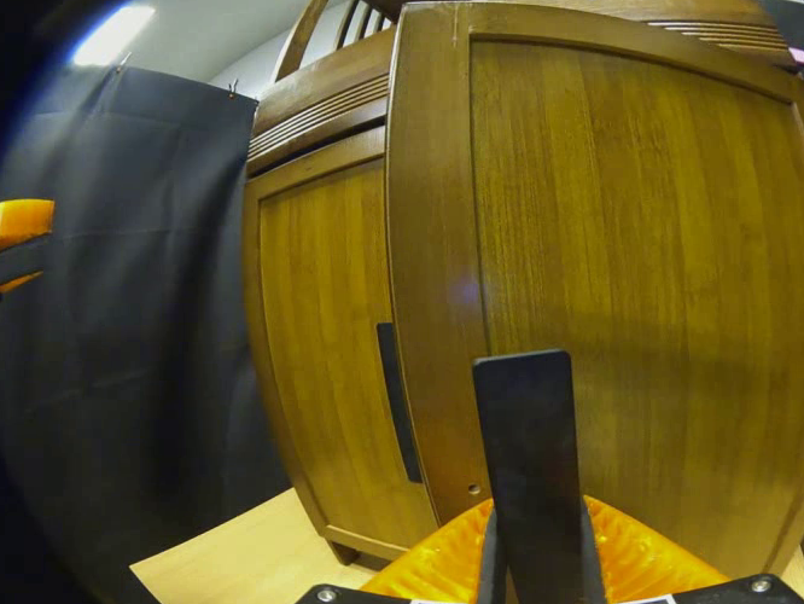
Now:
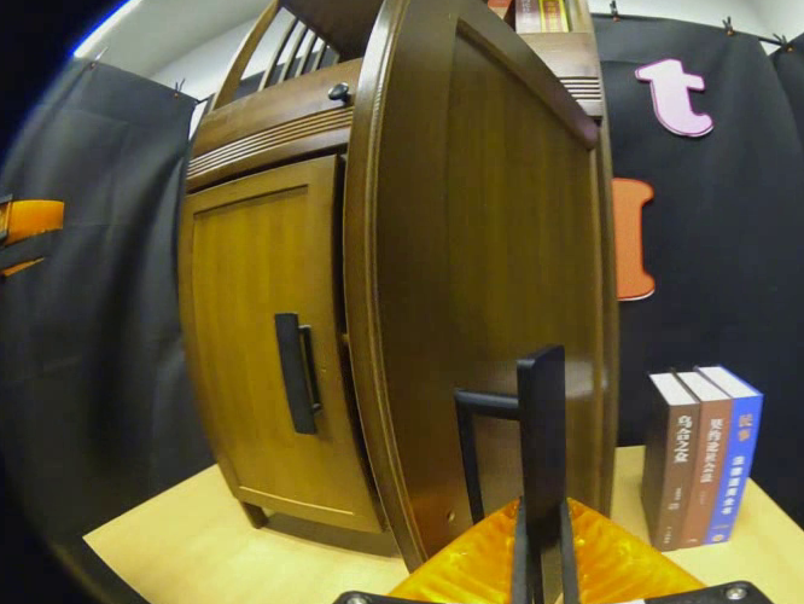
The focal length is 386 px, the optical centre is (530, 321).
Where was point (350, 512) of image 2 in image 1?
hidden
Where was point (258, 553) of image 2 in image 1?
hidden
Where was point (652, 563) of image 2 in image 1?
on the gripper
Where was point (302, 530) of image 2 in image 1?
hidden
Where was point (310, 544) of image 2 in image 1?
hidden
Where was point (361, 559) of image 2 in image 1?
hidden
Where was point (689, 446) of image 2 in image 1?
out of view
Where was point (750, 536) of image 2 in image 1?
out of view
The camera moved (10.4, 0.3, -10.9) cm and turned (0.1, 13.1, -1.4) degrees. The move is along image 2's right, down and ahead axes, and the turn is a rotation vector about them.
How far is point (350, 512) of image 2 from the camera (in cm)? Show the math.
In image 1: hidden, so can't triangulate
Depth ≈ 43.8 cm
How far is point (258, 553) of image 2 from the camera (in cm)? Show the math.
In image 1: hidden, so can't triangulate
Depth ≈ 41.9 cm
